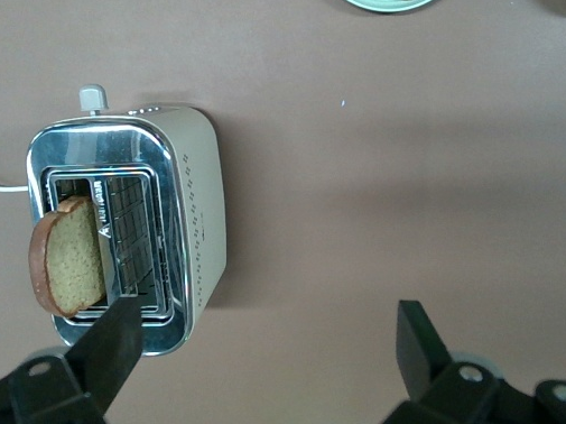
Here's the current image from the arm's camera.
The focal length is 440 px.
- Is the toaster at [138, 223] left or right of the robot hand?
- My answer: left.
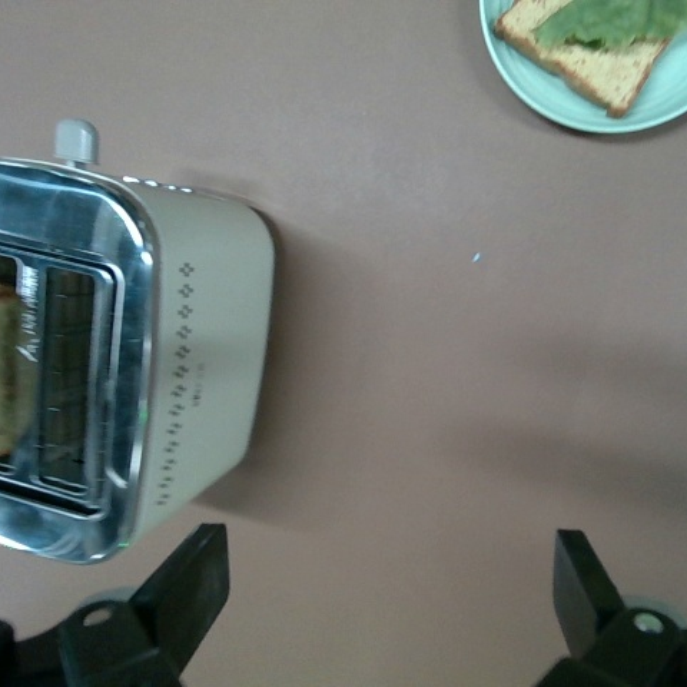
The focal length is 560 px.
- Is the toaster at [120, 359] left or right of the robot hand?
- My answer: left.
